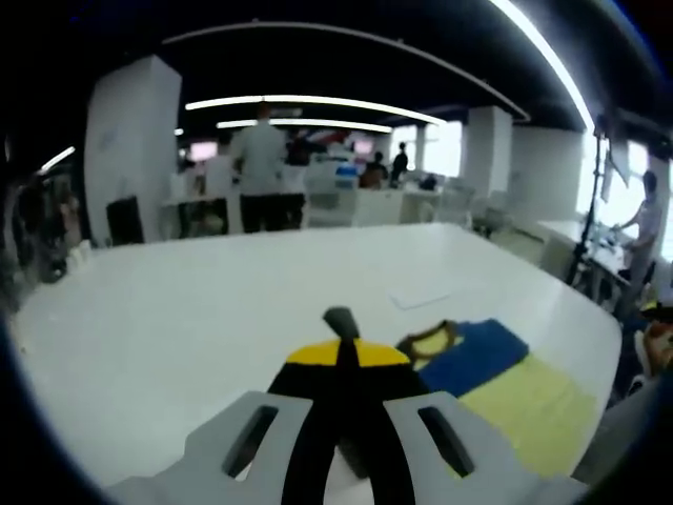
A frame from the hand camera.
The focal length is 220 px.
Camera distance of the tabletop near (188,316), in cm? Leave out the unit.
40.7
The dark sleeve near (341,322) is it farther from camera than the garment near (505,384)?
No
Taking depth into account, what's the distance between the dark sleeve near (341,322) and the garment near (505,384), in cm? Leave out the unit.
38.6
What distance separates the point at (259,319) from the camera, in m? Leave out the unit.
0.440
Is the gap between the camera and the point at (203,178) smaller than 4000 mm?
Yes
